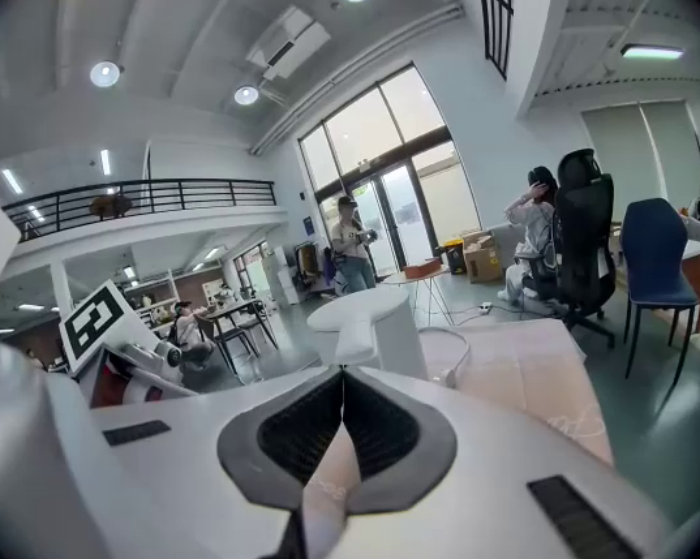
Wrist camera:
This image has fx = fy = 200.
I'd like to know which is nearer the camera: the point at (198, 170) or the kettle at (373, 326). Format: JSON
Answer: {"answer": "kettle at (373, 326)"}
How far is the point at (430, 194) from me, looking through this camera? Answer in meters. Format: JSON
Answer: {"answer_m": 3.58}
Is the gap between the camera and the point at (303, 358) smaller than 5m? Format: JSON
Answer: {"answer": true}
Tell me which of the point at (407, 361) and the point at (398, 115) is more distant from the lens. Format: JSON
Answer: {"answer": "point at (398, 115)"}
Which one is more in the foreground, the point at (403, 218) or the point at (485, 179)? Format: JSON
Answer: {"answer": "point at (485, 179)"}
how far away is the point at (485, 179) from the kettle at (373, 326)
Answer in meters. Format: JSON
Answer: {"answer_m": 3.85}
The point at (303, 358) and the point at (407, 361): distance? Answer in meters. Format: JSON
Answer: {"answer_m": 2.32}
